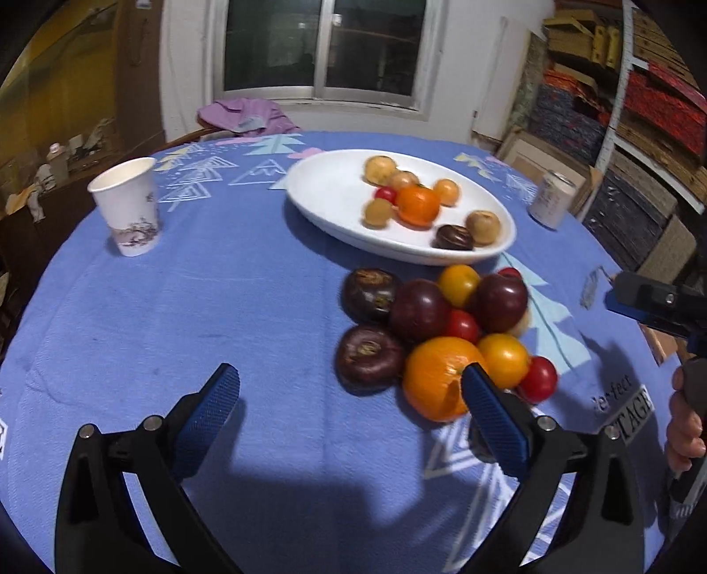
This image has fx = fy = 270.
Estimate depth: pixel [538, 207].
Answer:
351 mm from the camera.
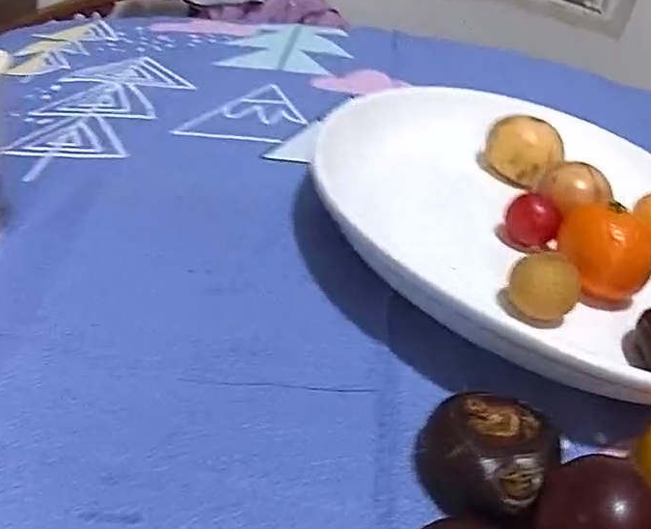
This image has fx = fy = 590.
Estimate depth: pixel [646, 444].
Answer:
165 mm from the camera.
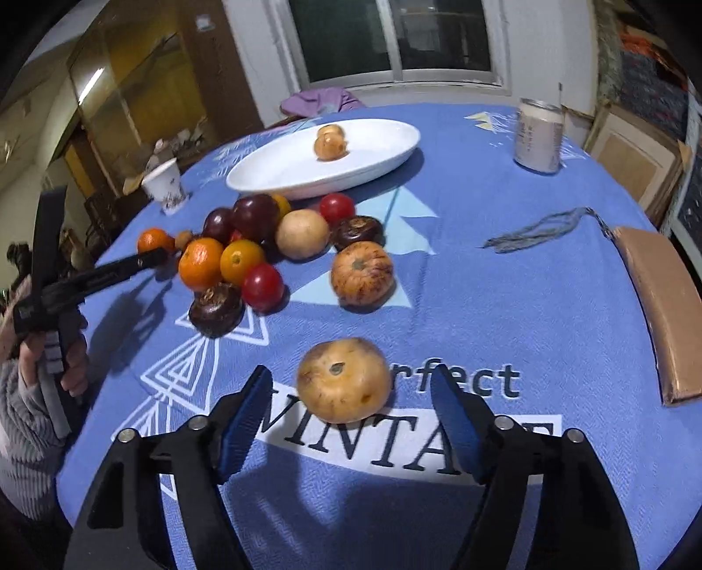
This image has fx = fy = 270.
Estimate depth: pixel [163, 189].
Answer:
348 mm from the camera.
